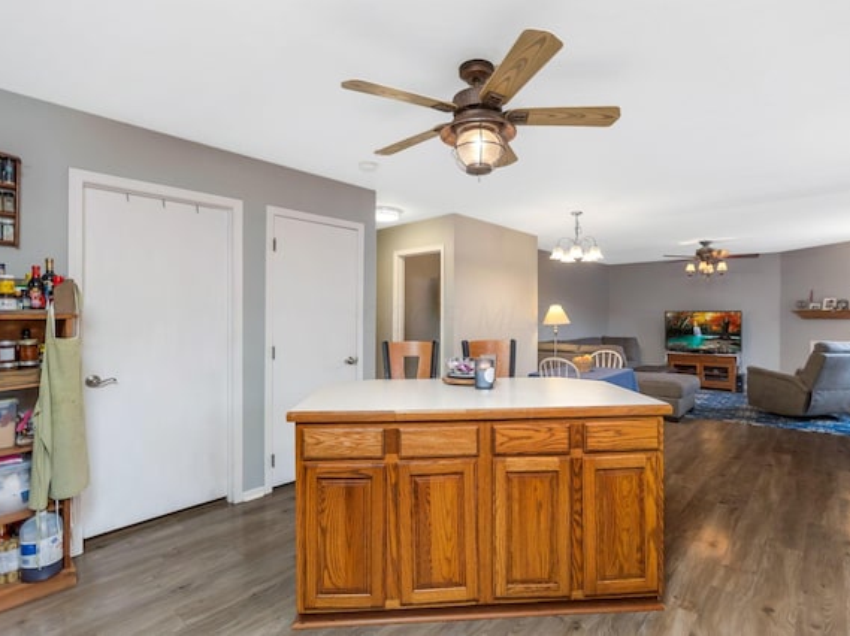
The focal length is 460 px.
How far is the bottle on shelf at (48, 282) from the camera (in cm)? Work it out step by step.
Endpoints: (52, 258), (45, 303)
Physical span ≈ 21.5 cm
Apparent span = √((52 − 45)² + (303 − 258)²) = 46 px
Distance = focal length × physical span ÷ apparent span = 460 × 21.5 ÷ 46 = 215.0 cm
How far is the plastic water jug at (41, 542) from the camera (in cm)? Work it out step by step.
Endpoints: (41, 510), (41, 581)
Physical span ≈ 32.5 cm
Apparent span = 581 − 510 = 71 px
Distance = focal length × physical span ÷ apparent span = 460 × 32.5 ÷ 71 = 210.6 cm
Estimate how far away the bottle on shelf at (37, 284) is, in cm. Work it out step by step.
Endpoints: (35, 264), (35, 309)
Physical span ≈ 21.0 cm
Apparent span = 309 − 264 = 45 px
Distance = focal length × physical span ÷ apparent span = 460 × 21.0 ÷ 45 = 214.7 cm
